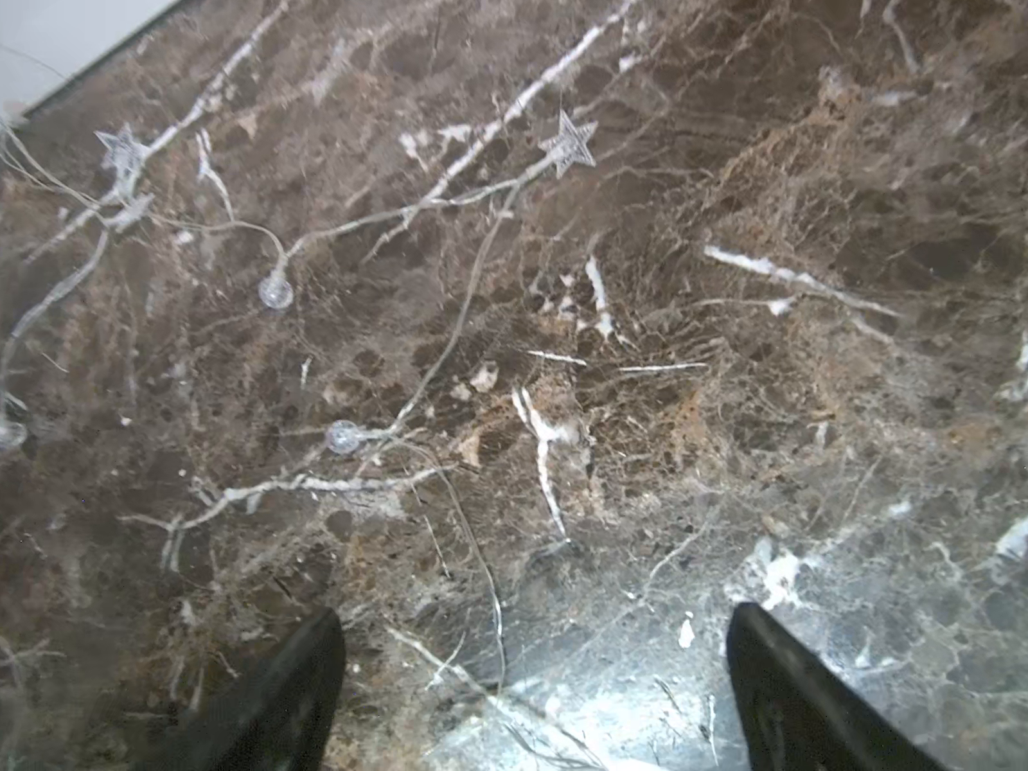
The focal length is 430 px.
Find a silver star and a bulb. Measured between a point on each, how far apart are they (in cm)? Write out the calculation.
Silver star: at (565, 148), depth ≈ 22.6 cm
Bulb: at (342, 435), depth ≈ 24.2 cm
Gap in the image plane ≈ 18.8 cm
Depth gap = 24.2 - 22.6 = 1.6 cm
Total distance = sqrt(gap in the image plane^2 + depth gap^2) = sqrt(18.8^2 + 1.6^2) = 18.9 cm
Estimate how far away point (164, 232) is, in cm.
28.3
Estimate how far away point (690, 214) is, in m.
0.210
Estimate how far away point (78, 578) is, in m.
0.275
